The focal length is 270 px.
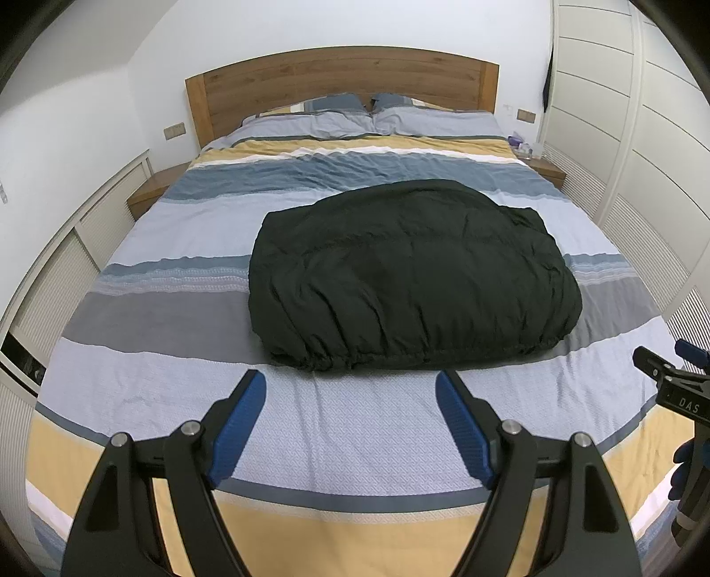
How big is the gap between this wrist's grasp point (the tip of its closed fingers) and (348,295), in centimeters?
19.7

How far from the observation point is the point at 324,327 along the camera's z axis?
1.031 ft

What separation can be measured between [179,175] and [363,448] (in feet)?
5.32

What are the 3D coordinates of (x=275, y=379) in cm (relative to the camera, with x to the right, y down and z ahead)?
(-10.8, 11.6, 36.0)

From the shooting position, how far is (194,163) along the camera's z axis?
39.43 inches

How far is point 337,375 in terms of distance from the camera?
36.2 cm

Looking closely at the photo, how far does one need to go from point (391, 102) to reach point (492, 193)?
0.80 m

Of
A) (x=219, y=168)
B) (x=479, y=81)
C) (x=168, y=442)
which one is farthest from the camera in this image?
(x=479, y=81)

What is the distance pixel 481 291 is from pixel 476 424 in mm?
270

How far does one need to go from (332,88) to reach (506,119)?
1.10 m

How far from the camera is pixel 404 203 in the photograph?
429 mm

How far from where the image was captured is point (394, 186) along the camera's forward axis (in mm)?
474

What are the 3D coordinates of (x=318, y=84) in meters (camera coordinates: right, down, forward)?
(-0.176, -1.110, 1.088)

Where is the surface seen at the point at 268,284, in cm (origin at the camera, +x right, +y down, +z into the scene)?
(-11.4, -1.7, 35.7)

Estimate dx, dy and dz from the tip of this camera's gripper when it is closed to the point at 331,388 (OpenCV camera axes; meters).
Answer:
(-0.028, 0.088, 0.218)

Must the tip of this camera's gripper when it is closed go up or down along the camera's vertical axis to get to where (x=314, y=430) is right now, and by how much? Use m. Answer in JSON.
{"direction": "down", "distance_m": 0.134}

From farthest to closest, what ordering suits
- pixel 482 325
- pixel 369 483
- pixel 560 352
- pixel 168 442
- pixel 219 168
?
pixel 219 168
pixel 560 352
pixel 482 325
pixel 369 483
pixel 168 442

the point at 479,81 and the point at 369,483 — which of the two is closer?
the point at 369,483

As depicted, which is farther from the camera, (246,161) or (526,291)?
(246,161)

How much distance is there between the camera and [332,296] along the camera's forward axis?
1.055 feet

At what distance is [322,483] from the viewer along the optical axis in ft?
0.87

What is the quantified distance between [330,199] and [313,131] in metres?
0.79

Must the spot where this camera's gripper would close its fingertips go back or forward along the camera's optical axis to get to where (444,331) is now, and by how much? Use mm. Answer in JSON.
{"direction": "forward", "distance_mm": 179}

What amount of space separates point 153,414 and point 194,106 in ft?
5.13

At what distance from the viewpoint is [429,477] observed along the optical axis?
0.26 m

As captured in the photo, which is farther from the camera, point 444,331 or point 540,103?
point 540,103

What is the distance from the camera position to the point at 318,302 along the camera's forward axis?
32.2 cm
